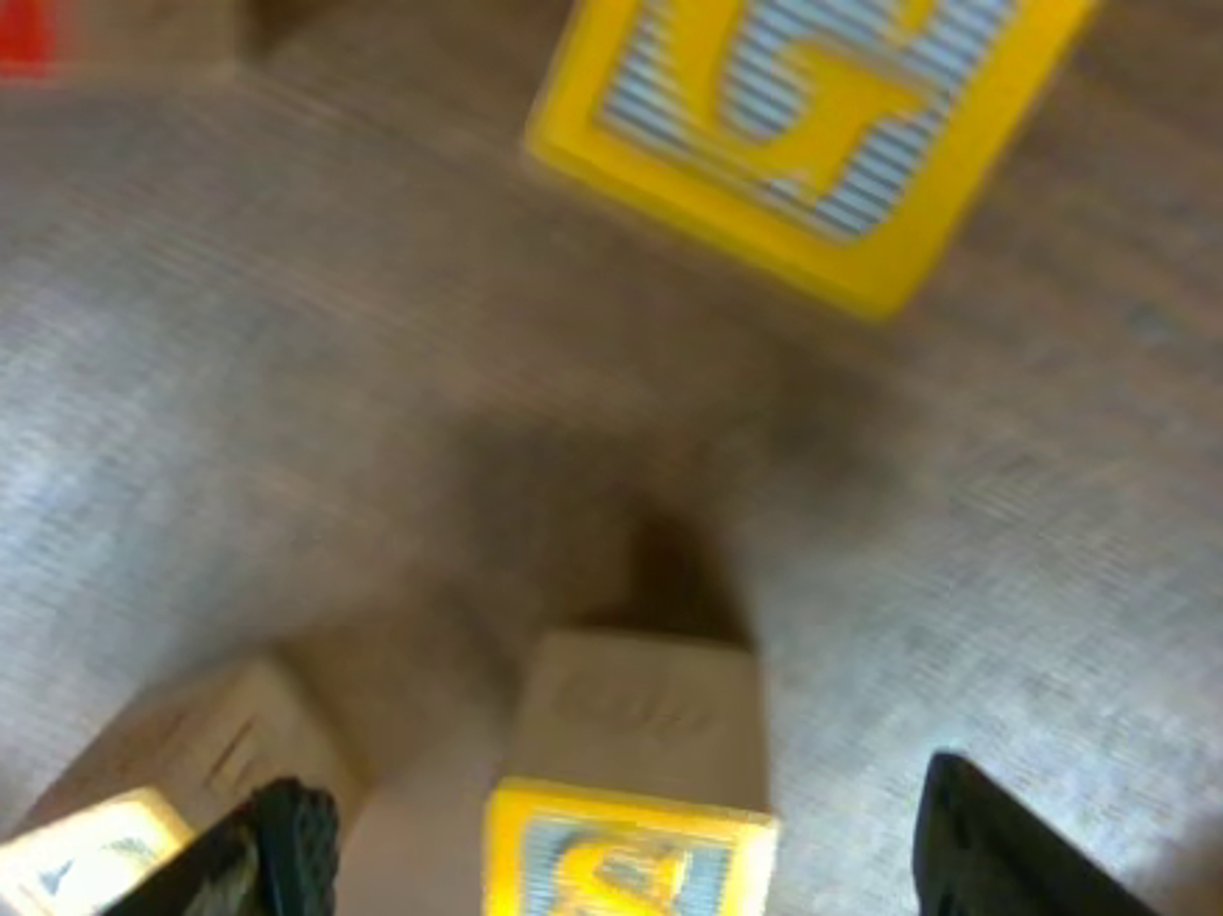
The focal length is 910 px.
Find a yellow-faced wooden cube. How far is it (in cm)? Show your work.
Pixel: (632, 828)
Endpoints: (496, 795), (775, 837)
Apparent span = √((775 − 496)² + (837 − 795)²) = 282 px
Actual span ≈ 3.0 cm
Depth = focal length × actual span ÷ apparent span = 910 × 3.0 ÷ 282 = 9.7 cm
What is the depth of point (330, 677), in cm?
13.6
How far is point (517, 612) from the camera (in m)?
0.127
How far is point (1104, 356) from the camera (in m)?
0.102
